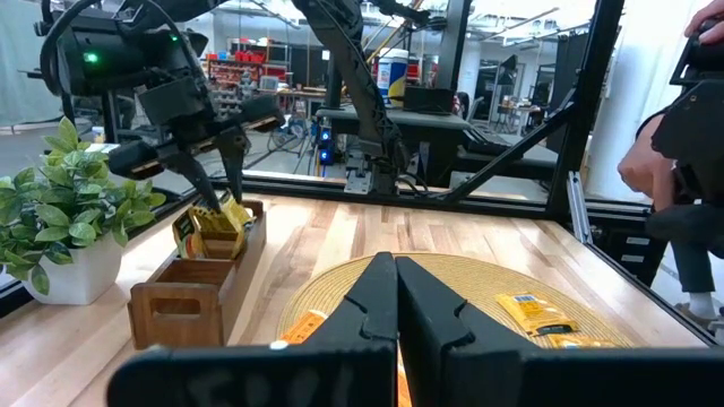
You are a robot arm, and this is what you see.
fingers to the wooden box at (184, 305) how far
The separation between the fingertips and the wooden box at (184, 305) measures 28.0 centimetres.

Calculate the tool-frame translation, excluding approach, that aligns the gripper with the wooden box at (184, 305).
In the end effector's frame, pointing the fingers straight at the wooden box at (184, 305) calls for a shift of 17.0 centimetres left and 13.6 centimetres down.

